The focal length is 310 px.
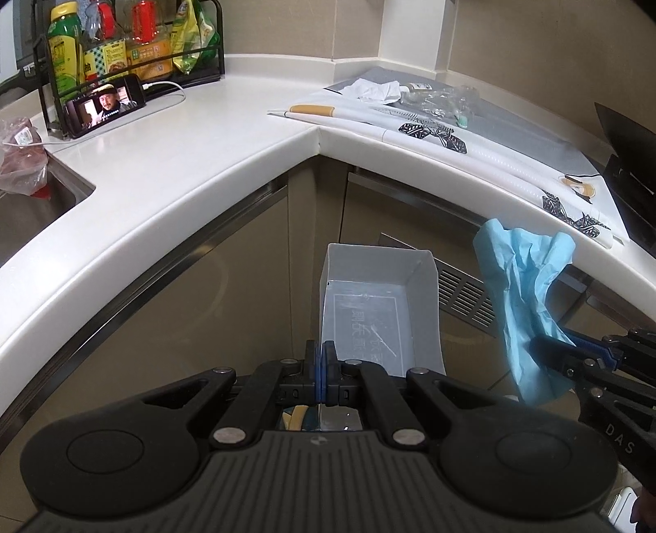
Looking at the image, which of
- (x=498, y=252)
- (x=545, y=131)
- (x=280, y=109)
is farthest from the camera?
(x=545, y=131)

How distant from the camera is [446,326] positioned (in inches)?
17.90

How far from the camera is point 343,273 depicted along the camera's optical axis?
0.616ft

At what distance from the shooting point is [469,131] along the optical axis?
0.392 m

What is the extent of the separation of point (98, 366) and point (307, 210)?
34.0cm

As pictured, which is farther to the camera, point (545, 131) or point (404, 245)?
point (545, 131)

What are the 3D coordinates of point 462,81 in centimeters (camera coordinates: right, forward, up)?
(38.6, 64.7, 52.2)

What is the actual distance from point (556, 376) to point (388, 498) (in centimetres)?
17.4

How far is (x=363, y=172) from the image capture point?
0.374 m

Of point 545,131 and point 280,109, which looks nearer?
point 280,109

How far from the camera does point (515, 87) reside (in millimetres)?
574

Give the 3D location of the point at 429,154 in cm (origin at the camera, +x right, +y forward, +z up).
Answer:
(11.8, 29.9, 12.8)

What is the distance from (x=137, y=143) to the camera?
0.318 meters

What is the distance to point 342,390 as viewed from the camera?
0.319ft

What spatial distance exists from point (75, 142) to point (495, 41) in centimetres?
96.3

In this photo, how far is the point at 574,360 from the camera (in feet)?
0.412

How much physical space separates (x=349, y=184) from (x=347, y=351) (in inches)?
11.01

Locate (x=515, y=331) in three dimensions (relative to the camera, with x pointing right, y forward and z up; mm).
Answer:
(133, 175, -40)

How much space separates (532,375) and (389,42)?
2.469 ft

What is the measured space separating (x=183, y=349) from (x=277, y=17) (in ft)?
2.080

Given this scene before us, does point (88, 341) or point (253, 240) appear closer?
point (88, 341)

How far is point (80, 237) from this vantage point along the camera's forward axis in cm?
18.7

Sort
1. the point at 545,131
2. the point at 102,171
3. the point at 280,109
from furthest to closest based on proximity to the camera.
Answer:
the point at 545,131, the point at 280,109, the point at 102,171
